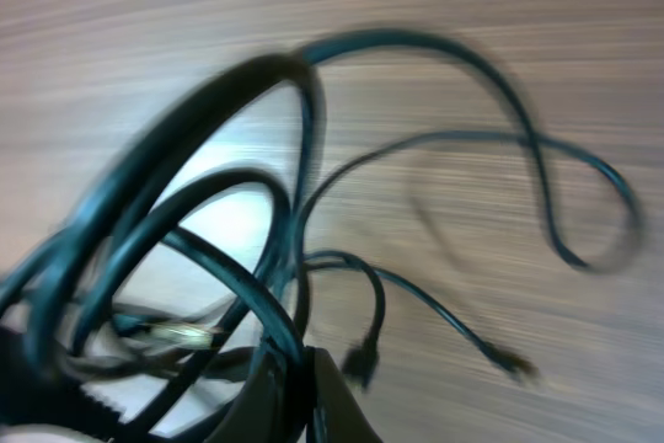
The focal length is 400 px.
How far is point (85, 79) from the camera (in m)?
0.417
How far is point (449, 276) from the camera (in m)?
0.276
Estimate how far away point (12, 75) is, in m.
0.459
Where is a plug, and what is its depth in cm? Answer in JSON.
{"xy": [358, 368], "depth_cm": 29.1}
